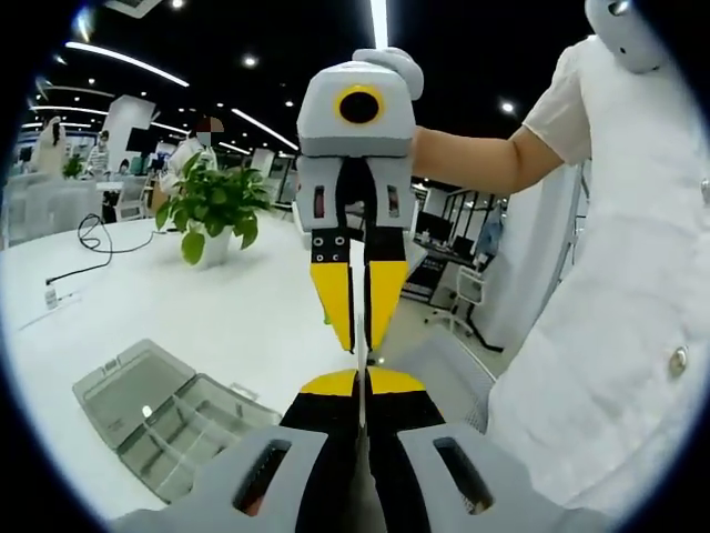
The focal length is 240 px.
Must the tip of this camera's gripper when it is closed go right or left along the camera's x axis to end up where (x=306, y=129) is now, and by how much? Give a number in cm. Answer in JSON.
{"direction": "left", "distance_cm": 3.7}

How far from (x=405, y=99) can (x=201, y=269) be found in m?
0.664

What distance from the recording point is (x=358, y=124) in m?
0.126

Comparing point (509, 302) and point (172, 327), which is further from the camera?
point (509, 302)

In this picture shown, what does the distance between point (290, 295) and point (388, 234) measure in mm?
514

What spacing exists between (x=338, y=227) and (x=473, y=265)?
9.600 feet

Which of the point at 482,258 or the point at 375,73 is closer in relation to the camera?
the point at 375,73

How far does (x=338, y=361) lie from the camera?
0.396 metres

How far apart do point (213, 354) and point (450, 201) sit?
5.708 metres

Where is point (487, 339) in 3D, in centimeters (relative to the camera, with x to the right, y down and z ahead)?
(137.9, 79.1, 218.2)

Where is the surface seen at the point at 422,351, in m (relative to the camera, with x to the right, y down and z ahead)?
(0.083, 0.114, 0.292)

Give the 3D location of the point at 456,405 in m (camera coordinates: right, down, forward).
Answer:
(0.096, 0.140, 0.190)

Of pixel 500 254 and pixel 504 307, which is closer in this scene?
pixel 504 307

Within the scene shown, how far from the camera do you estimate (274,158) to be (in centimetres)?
452.0

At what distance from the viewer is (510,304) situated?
1963 millimetres

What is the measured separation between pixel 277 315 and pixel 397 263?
423 millimetres

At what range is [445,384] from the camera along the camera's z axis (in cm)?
22.1

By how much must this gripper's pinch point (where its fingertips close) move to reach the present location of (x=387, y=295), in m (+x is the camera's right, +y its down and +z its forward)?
(0.011, -0.043, 0.005)

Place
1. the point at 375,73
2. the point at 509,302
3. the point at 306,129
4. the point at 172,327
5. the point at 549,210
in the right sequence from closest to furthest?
the point at 375,73 → the point at 306,129 → the point at 172,327 → the point at 549,210 → the point at 509,302

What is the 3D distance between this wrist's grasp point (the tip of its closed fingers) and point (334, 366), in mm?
291

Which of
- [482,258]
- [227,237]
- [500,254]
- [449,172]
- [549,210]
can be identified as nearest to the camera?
[449,172]

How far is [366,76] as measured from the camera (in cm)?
10.1

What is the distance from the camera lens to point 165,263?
0.501 metres

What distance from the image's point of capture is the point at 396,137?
0.138 meters

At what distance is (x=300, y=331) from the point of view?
453 millimetres

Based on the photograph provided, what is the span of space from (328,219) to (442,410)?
0.213 meters

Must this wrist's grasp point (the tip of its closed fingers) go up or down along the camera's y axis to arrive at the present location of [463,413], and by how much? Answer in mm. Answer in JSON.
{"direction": "down", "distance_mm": 83}
